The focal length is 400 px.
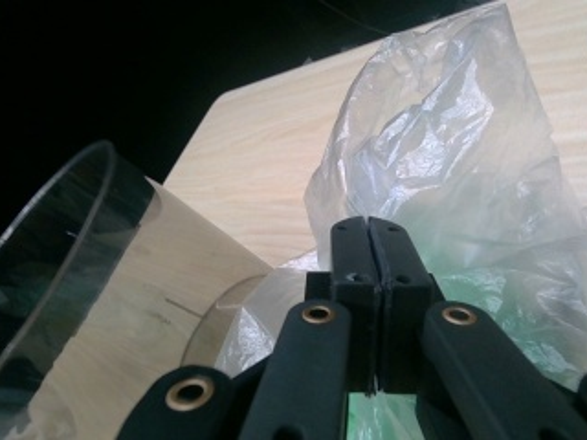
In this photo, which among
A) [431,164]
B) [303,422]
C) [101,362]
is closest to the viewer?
[303,422]

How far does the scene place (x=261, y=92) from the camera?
0.547m

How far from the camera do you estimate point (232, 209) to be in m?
0.428

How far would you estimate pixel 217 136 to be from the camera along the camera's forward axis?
1.861 feet

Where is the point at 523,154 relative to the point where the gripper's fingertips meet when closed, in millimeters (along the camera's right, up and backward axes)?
(75, 33, -42)

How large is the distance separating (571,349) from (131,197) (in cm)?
18.9

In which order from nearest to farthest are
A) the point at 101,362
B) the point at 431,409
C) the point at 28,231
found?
the point at 431,409, the point at 101,362, the point at 28,231

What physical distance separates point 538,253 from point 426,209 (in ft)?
0.188

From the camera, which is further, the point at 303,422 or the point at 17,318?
the point at 17,318

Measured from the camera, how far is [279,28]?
1.442m

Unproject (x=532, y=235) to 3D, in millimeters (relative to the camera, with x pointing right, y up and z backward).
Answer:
(100, -7, -159)

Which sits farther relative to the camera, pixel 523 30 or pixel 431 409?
pixel 523 30

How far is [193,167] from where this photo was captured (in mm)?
564

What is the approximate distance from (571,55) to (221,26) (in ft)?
4.003

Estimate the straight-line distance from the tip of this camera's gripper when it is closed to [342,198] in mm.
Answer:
52

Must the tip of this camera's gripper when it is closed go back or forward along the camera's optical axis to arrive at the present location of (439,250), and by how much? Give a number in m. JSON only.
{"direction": "forward", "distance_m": 0.039}

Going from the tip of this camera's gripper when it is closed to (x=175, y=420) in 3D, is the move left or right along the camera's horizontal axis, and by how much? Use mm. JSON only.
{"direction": "left", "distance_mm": 32}

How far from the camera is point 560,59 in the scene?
0.246 metres

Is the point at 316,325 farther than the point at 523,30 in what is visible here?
No

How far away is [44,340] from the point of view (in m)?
0.152

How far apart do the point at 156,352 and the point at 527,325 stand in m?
0.154

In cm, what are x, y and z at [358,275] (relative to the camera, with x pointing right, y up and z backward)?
(1.3, -1.1, -8.1)

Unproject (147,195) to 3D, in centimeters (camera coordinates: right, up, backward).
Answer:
(-7.0, 1.2, -19.9)

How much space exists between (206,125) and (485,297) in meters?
0.548

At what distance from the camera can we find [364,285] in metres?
0.077

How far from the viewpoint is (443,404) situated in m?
0.067

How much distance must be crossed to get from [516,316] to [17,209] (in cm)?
110.4
